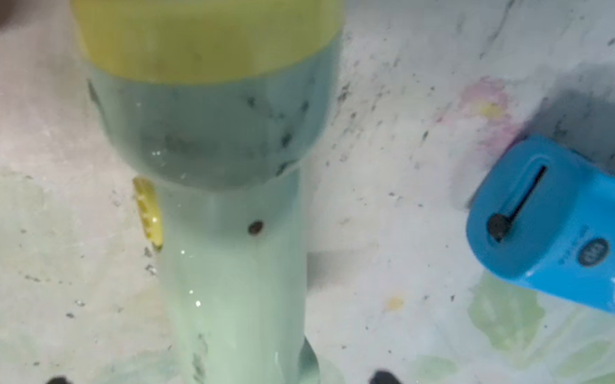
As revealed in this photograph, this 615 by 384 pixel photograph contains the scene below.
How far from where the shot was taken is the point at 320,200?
0.144 metres

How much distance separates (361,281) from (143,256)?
74 mm

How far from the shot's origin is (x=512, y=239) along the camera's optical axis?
144mm

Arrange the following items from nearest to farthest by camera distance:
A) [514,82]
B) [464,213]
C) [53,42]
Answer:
[53,42] → [514,82] → [464,213]

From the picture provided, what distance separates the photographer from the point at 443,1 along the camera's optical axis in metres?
0.118

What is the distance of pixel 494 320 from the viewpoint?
0.660 feet

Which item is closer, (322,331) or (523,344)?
(322,331)

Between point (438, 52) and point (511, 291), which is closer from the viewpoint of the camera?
point (438, 52)

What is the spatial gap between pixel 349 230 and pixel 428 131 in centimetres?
3.7

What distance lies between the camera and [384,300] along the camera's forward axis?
17.8cm

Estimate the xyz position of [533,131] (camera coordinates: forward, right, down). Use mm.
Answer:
(150, 63, -18)

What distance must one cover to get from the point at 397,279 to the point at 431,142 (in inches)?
2.01

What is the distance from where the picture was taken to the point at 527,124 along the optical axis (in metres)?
0.148

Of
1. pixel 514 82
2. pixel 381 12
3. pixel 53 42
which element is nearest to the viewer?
pixel 53 42

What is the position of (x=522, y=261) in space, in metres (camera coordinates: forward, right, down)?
(0.141, 0.054, 0.016)

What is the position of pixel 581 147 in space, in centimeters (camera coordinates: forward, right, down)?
(15.9, 7.9, -1.4)

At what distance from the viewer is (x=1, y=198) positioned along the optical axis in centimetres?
11.3

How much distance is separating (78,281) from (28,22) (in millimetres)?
77

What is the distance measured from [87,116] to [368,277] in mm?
105

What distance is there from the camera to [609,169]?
16.8 centimetres

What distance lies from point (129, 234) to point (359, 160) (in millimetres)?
69

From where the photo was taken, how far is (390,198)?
151 mm

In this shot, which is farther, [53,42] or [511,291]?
[511,291]
